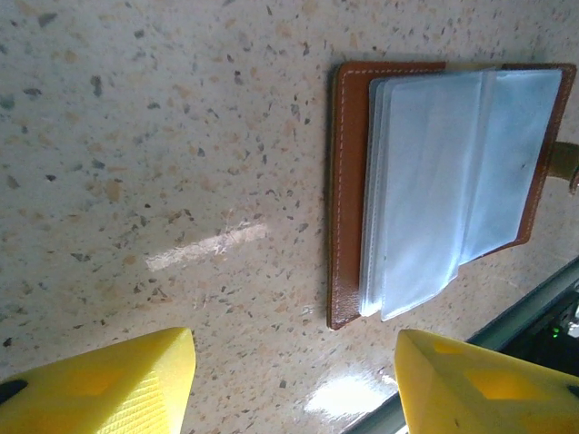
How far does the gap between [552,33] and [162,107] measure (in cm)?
21.2

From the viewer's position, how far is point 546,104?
17.8 cm

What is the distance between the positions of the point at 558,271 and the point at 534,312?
4.9 cm

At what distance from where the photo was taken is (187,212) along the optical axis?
10.1 cm

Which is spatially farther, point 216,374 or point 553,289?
point 553,289

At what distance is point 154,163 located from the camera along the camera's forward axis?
0.091 meters

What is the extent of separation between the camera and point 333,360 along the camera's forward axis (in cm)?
16.9

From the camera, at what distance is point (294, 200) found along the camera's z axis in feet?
0.402

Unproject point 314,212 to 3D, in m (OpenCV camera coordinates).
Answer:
(0.009, -0.001, 0.130)

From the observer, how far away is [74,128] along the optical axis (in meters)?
0.079

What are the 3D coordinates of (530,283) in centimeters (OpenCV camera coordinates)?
(21.3, 5.9, 31.0)

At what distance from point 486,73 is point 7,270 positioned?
0.173 metres

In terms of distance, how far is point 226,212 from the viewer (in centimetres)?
10.9

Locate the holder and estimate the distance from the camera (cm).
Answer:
(348, 199), 12.9 cm

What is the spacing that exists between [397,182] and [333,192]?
2.5cm

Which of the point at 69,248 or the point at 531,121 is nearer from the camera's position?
the point at 69,248

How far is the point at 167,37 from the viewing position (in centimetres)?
8.3

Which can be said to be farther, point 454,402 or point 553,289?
point 553,289
